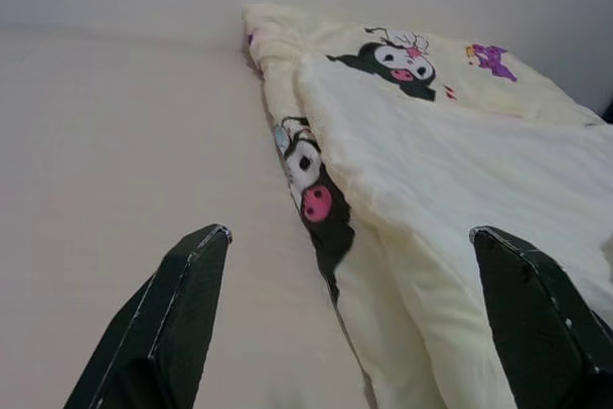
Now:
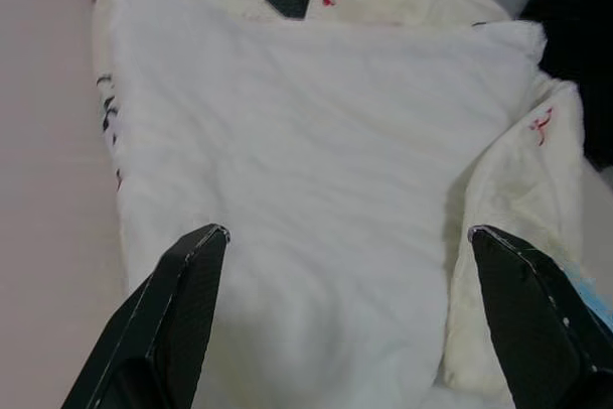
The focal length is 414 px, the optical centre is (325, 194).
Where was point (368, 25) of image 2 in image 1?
[493, 115]
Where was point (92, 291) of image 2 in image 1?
[290, 288]
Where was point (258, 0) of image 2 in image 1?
[395, 87]
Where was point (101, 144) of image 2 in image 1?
[278, 173]
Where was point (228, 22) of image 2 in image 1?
[384, 95]
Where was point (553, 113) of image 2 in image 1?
out of view
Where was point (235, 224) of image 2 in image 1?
[439, 236]
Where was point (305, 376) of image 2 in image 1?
hidden
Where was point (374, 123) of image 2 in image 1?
[523, 185]
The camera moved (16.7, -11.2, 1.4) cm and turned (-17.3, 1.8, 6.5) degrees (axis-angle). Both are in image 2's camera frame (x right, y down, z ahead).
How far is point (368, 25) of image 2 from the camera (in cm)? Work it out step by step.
In image 1: (493, 115)
Lens distortion: small
With the camera's turn undone = (493, 115) rotated by (17.3, -1.8, -6.5) degrees = (478, -46)
Disparity in x = 478 − 368 = 110 px
Pixels from centre = 478 − 325 = 153 px
Depth = (focal length × move right − pixels from centre × move ahead) ÷ disparity = (414 × 16.7 − 153 × 1.4) ÷ 110 = (6913.8 − 214.2) ÷ 110 = 6699.6 ÷ 110 = 60.9 cm
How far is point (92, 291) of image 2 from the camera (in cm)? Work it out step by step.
In image 1: (290, 288)
Lens distortion: small
With the camera's turn undone = (290, 288) rotated by (17.3, -1.8, -6.5) degrees = (281, 166)
Disparity in x = 281 − 92 = 189 px
Pixels from centre = 281 − 325 = -44 px
Depth = (focal length × move right − pixels from centre × move ahead) ÷ disparity = (414 × 16.7 − (-44) × 1.4) ÷ 189 = (6913.8 − (-61.6)) ÷ 189 = 6975.4 ÷ 189 = 36.9 cm
